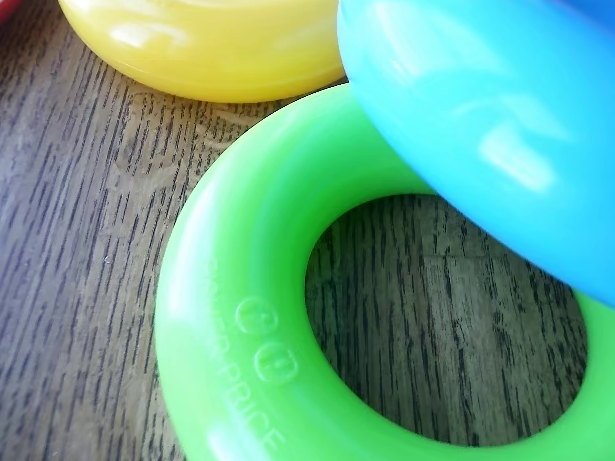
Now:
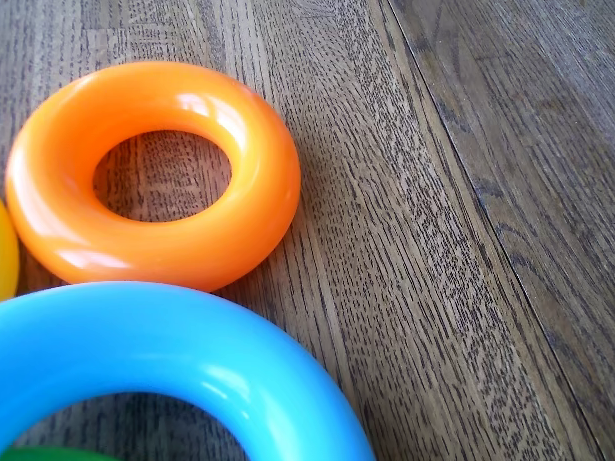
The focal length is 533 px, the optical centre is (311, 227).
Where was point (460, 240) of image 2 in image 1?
out of view
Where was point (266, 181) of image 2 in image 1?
out of view
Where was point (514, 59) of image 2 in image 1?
out of view
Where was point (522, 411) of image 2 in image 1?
out of view
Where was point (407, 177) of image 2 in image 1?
out of view
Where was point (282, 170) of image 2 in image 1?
out of view
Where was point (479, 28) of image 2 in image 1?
out of view
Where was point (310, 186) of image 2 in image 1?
out of view
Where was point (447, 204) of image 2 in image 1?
out of view
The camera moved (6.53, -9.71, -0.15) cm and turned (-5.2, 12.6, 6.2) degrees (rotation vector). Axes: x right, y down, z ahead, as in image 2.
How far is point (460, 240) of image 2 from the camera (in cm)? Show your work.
In image 1: out of view, so can't triangulate
Depth ≈ 19.7 cm
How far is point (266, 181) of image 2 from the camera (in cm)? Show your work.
In image 1: out of view, so can't triangulate
Depth ≈ 16.6 cm
